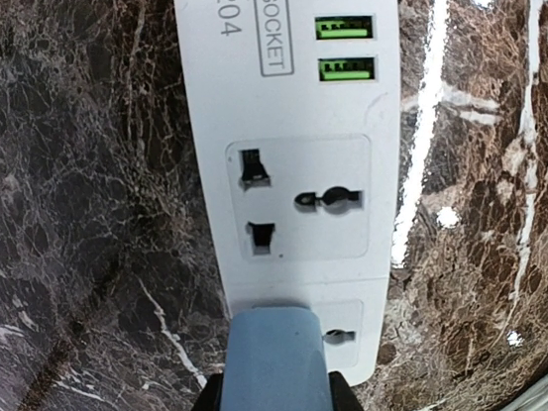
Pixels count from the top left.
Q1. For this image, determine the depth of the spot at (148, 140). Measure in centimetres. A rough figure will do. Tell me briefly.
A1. About 11 cm.

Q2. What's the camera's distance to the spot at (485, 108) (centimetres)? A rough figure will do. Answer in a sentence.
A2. I'd estimate 10 cm.

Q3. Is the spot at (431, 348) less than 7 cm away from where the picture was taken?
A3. No

